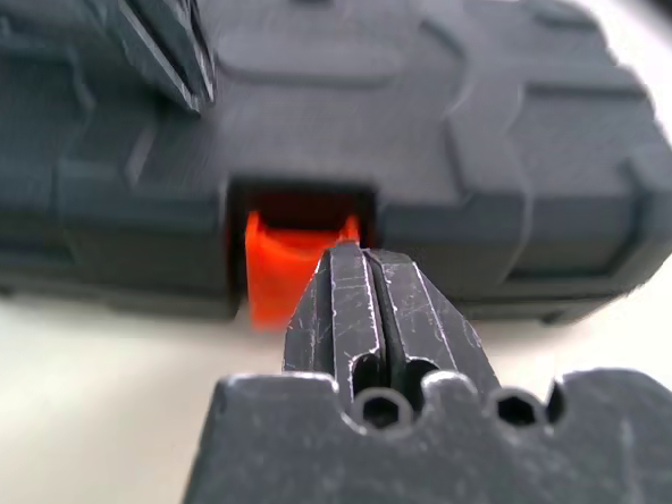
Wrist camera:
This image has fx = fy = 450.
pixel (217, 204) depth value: 0.106 m
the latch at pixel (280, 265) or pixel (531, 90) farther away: pixel (531, 90)
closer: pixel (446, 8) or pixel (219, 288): pixel (219, 288)
